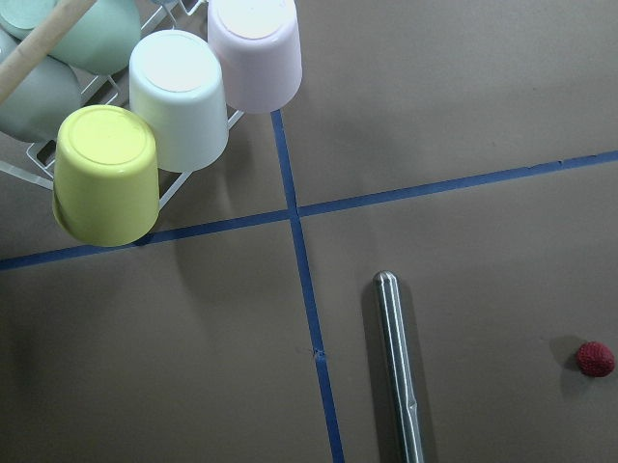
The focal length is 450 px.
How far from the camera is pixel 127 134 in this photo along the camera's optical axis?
0.29m

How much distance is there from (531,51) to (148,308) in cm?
45.3

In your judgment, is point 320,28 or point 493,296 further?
point 320,28

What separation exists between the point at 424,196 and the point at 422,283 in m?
0.08

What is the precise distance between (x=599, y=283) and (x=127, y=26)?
47.3cm

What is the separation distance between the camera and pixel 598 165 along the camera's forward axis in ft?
1.44

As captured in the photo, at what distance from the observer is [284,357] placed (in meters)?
0.41

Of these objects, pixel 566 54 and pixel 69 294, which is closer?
pixel 69 294

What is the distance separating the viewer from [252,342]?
1.360 ft

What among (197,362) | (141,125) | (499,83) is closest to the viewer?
(141,125)

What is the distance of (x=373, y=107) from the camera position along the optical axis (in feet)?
1.45

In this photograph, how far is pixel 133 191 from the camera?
0.968ft

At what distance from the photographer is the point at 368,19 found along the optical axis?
454mm

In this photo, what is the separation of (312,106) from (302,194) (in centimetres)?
8.9

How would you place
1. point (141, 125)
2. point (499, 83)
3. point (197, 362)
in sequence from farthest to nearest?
point (499, 83) > point (197, 362) > point (141, 125)

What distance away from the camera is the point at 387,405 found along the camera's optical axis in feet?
1.34

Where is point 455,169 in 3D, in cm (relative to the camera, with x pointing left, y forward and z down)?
(-14.2, 43.6, -6.3)

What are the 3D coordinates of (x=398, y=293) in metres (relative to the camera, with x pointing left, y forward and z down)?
(-0.081, 0.408, 0.054)

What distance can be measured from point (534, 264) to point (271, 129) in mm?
283

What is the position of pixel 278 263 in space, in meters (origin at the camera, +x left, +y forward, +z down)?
(0.029, 0.423, 0.028)

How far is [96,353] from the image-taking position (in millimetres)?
412

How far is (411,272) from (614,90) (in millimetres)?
278

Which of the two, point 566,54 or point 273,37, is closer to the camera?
point 273,37
